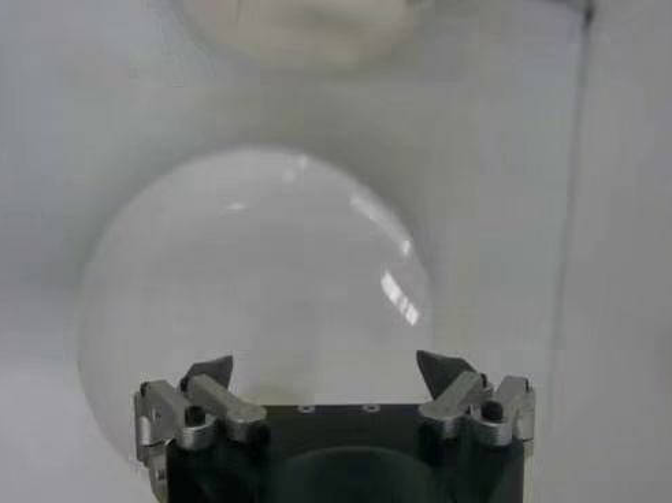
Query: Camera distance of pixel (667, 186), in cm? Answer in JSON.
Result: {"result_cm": 40.9}
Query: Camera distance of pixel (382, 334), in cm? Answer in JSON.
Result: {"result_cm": 43.3}
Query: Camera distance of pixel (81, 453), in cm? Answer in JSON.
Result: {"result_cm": 36.1}
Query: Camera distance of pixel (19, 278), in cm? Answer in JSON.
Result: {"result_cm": 35.2}
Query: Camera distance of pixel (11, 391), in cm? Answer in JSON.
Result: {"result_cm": 34.8}
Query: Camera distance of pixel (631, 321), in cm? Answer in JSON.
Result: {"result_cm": 42.0}
